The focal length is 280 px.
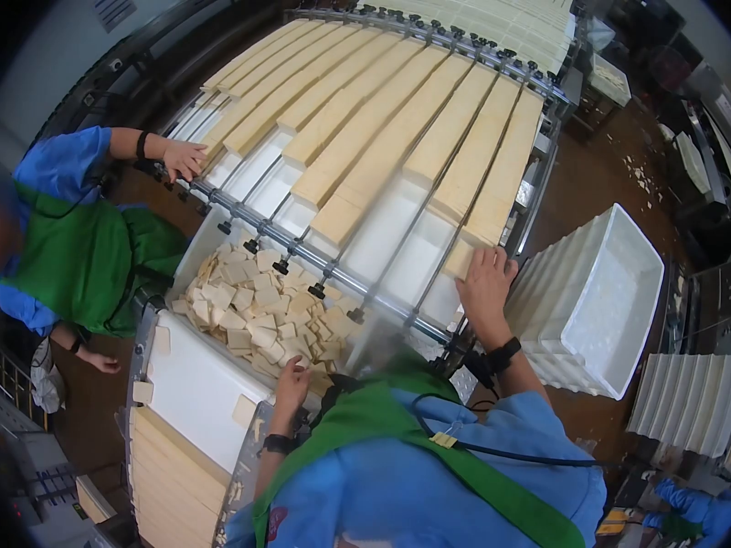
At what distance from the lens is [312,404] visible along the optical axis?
723 millimetres

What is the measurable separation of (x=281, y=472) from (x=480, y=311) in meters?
0.39

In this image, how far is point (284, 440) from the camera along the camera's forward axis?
44.9 centimetres

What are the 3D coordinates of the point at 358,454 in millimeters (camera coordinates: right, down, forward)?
(-10, 187, 248)

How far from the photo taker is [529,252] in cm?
161.6

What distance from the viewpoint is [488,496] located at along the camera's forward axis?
0.15 metres

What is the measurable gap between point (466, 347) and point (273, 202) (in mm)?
542

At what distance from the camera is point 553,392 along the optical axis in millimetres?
1674

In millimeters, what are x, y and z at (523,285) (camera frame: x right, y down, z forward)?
(850, 60, 1351)

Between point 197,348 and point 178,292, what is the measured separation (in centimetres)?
29.2

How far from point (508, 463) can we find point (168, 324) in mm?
803

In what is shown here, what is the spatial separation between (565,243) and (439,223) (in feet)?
3.21

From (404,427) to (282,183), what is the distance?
0.60 meters

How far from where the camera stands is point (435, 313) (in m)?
0.55

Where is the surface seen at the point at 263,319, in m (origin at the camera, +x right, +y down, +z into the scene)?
(-0.315, 0.137, 0.816)

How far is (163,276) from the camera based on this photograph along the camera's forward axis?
0.77m

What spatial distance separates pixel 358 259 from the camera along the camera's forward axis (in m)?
0.58

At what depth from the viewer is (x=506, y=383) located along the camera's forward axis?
1.273 ft
